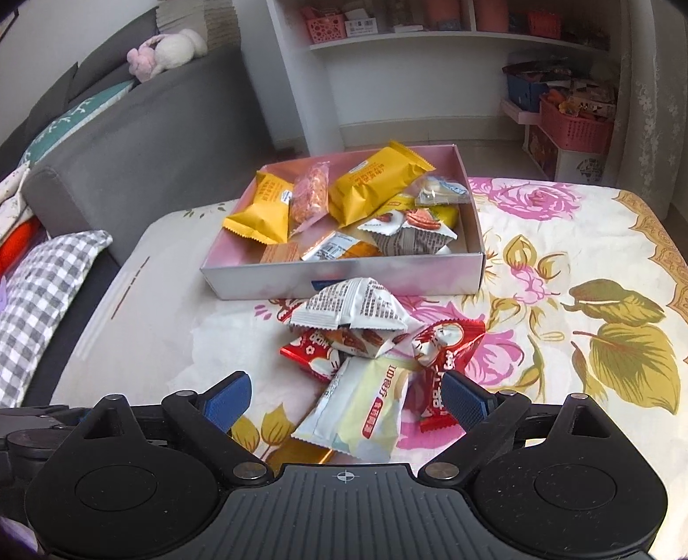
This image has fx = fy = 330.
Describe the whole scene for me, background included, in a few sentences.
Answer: An open pinkish box of packaged snacks sits on a table with a floral cloth, and more packets lie loose between the box and the black gripper. A grey sofa with cushions and plush toys is on the left. Behind the table are white shelves holding baskets and other household items.
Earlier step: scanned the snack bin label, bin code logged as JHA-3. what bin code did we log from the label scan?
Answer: JHA-3
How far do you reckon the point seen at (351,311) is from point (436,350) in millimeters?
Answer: 61 millimeters
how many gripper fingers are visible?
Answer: Two
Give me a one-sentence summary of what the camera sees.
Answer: A black gripper with blue pads is over a floral-covered table holding wrapped snacks, some in an open box and some loose in front of it.
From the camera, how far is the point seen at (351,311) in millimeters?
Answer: 208 millimeters
